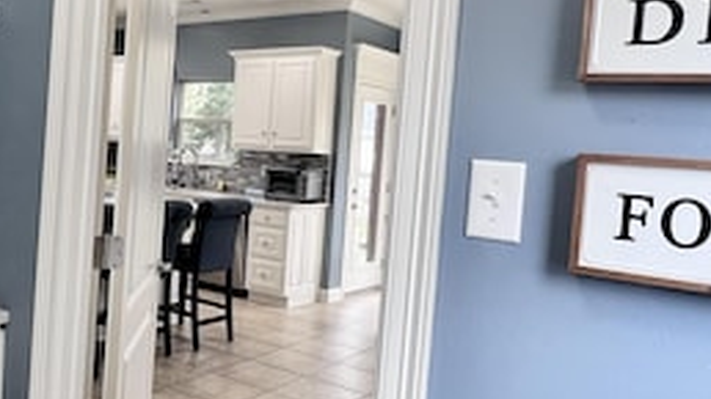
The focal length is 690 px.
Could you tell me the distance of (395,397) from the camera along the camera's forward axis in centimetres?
126

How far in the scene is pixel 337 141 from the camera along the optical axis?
6330 mm

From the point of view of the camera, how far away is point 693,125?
1096mm

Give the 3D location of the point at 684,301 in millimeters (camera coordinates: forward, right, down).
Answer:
(1113, 421, 134)

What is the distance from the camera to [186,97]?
709 centimetres

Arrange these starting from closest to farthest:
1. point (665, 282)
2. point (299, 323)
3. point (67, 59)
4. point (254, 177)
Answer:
1. point (665, 282)
2. point (67, 59)
3. point (299, 323)
4. point (254, 177)

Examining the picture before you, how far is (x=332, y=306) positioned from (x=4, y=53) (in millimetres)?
4792

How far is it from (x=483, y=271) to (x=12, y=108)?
127 centimetres

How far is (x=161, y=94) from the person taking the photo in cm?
216

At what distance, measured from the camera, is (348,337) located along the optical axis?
5339mm

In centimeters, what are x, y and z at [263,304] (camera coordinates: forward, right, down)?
(602, -84, 90)

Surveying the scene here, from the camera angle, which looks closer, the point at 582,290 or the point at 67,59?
the point at 582,290

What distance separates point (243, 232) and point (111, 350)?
13.9 ft

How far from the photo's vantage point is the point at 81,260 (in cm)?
165

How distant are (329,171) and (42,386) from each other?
15.6ft

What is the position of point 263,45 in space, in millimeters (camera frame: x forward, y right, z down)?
(6655, -926, -1494)

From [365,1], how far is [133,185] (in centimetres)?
474

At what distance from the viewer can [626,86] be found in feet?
3.69

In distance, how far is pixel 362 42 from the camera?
21.4 ft

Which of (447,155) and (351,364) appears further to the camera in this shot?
(351,364)

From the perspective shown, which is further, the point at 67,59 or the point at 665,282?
the point at 67,59

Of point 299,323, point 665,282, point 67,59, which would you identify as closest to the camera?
point 665,282

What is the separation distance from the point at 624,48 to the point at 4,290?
1.54 m
